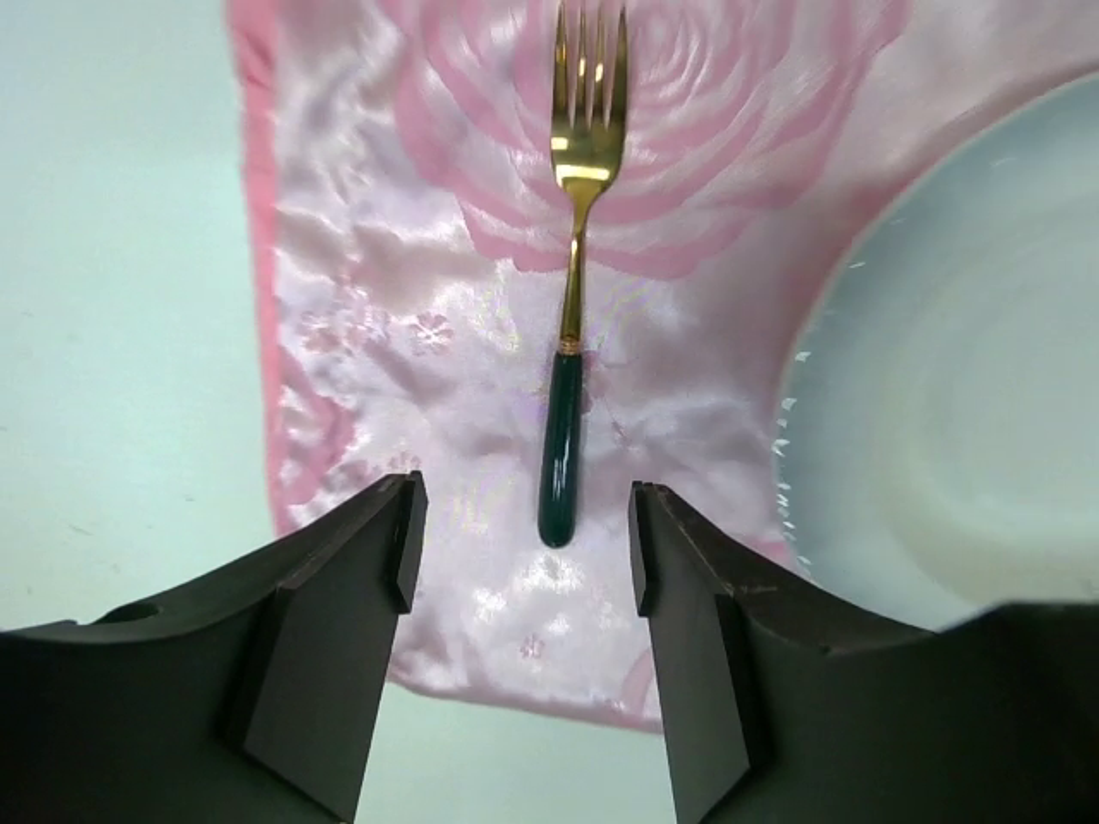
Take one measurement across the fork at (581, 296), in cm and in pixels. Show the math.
True span: about 17.5 cm
Edges: (571, 535), (592, 45)
Span in pixels = sqrt((592 - 571)^2 + (535 - 45)^2) = 490 px
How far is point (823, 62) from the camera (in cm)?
19.9
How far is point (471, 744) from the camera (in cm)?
33.6
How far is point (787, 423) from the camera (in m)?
0.209
